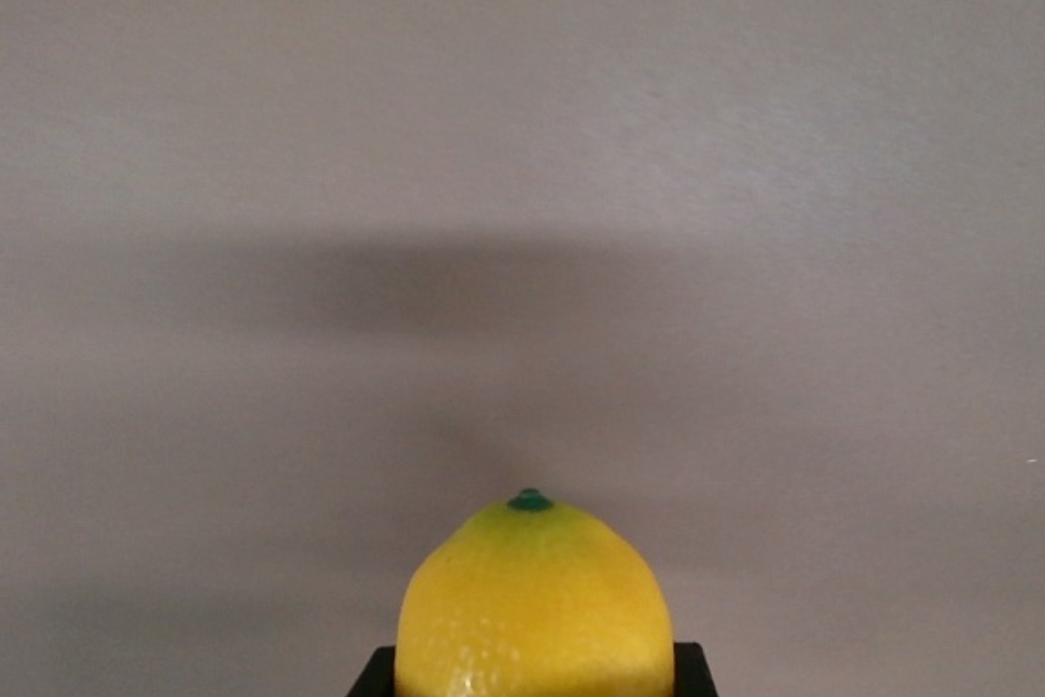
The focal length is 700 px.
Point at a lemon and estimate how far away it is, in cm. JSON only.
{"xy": [533, 649], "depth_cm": 12.4}
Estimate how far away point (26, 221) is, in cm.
22.6
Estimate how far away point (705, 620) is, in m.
0.261
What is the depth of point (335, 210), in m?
0.224
